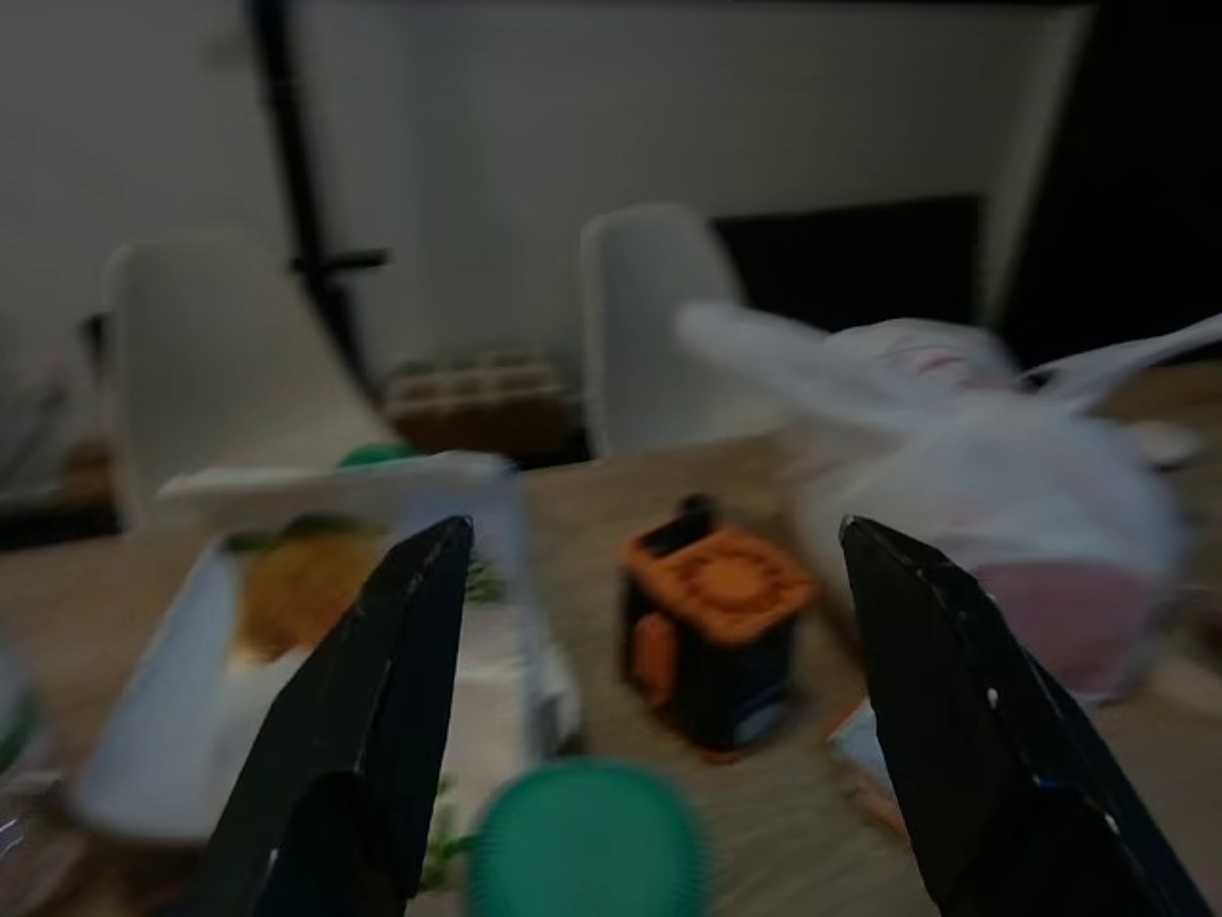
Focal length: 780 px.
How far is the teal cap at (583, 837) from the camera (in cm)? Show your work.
Physical size ≈ 3.0 cm
Edges: (476, 837), (703, 837)
Size in the image = 703 − 476 = 227 px
Distance from the camera = focal length × physical size / size in the image = 780 × 3.0 / 227 = 10.3 cm
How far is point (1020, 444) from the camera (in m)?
0.411
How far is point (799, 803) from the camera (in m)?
0.346
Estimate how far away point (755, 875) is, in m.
0.317
